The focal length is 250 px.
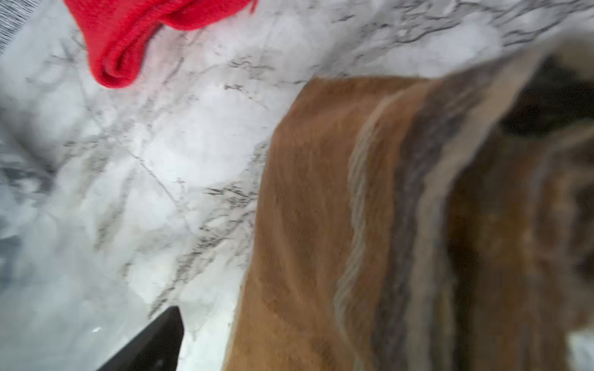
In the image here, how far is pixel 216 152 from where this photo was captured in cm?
22.4

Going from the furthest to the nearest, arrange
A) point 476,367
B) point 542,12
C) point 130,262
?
1. point 130,262
2. point 542,12
3. point 476,367

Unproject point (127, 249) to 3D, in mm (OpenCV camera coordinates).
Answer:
(-166, 59, 253)

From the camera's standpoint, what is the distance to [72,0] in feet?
0.829

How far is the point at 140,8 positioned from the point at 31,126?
0.781 feet

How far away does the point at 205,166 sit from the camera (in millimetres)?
227

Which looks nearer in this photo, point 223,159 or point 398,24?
point 398,24

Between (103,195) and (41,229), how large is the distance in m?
0.113

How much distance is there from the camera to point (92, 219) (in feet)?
0.899

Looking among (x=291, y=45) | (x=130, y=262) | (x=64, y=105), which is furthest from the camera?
(x=64, y=105)

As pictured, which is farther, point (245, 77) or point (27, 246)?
point (27, 246)

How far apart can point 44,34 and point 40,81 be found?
0.190ft

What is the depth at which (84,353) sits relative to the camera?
266 millimetres

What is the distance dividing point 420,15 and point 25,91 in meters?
0.470

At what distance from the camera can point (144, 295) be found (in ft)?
0.795

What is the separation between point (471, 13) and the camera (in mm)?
161

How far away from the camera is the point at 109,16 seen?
9.08 inches

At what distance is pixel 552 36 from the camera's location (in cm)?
14.4

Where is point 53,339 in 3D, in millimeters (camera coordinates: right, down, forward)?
(-266, 157, 285)

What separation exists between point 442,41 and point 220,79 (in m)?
0.176

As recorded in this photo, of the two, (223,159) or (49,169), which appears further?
(49,169)

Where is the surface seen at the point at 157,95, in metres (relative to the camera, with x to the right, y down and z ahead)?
(-0.137, -0.083, 0.254)

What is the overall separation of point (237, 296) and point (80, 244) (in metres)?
0.200
